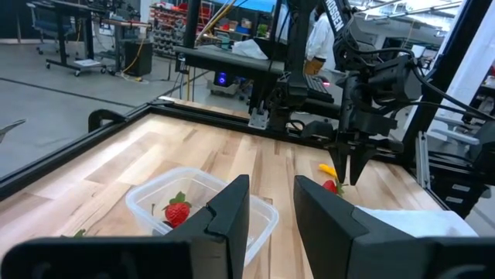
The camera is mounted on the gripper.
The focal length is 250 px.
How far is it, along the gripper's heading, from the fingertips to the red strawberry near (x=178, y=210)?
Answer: 185 mm.
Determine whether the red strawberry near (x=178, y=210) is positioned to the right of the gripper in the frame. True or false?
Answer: False.
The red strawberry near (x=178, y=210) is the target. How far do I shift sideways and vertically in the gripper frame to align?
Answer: Left: 106 mm; down: 144 mm.
